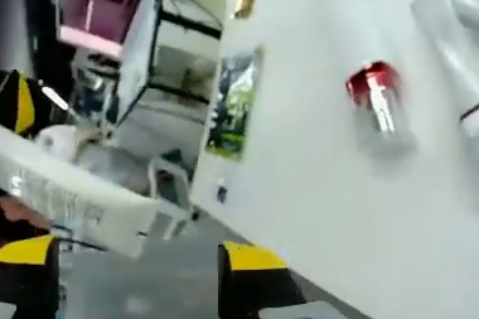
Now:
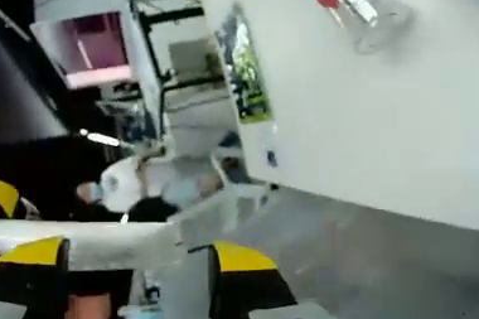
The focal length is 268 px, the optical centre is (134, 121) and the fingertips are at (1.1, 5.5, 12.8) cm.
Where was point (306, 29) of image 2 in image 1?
[318, 105]
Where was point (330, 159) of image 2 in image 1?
[280, 221]
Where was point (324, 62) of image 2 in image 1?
[318, 140]
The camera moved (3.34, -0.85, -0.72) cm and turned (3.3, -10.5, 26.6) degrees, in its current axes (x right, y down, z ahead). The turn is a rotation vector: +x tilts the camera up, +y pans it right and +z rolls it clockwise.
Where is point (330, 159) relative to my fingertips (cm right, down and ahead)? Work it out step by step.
Match in image 1: (280, 221)
Lens distortion: too large to triangulate
Depth by eye: about 18.4 cm
Right of the camera: about 17.0 cm
Down from the camera: about 3.3 cm
From the fingertips = (right, down, depth) - fingertips = (17.0, 3.3, 18.4) - (1.1, 5.5, 12.8) = (15.9, -2.2, 5.6) cm
Between the fingers? no
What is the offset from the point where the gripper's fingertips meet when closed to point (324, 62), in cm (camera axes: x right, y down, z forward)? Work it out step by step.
Match in image 1: (318, 140)
Lens distortion: large, but it mostly cancels out here
With the camera's turn undone = (318, 140) rotated by (-3.3, 10.5, -26.6) degrees = (389, 49)
Shift in x = 389 - 324 = 65 px
Pixels from centre = 389 - 134 = 255 px
Depth = (focal length * move right - pixels from centre * move ahead) / shift = (268 * 3.34 - 255 * (-0.72)) / 65 = (895.12 - (-183.6)) / 65 = 1078.72 / 65 = 16.6 cm
Right of the camera: about 14.8 cm
Down from the camera: about -4.6 cm
From the fingertips = (right, down, depth) - fingertips = (14.8, -4.6, 16.6) - (1.1, 5.5, 12.8) = (13.7, -10.1, 3.8) cm
Between the fingers? no
